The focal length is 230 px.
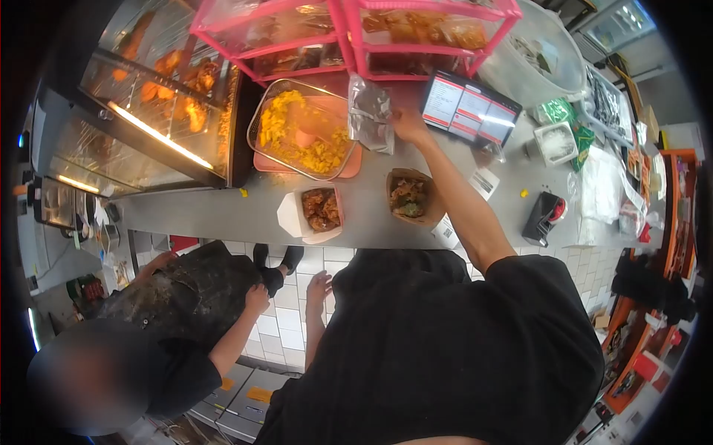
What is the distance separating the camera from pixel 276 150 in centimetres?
56.4

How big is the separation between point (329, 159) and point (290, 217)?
0.598 ft

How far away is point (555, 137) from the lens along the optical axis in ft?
1.456

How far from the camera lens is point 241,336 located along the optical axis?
608 mm

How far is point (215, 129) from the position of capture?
1.521 ft

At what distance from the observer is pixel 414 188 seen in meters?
0.553

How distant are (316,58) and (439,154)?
460 millimetres

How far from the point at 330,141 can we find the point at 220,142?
28.5 centimetres

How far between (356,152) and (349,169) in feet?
0.158

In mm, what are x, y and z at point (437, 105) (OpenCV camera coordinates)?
(188, -281, 498)

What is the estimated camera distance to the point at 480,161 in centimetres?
54.3

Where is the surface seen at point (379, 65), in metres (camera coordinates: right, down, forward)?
(0.047, -0.405, 0.510)

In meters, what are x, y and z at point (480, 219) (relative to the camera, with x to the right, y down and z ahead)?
(0.185, 0.002, 0.323)

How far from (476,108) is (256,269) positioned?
964mm

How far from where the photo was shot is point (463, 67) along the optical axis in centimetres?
43.9

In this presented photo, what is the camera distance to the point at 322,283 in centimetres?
64.6

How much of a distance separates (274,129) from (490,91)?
57.1 centimetres

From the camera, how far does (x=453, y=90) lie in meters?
0.461
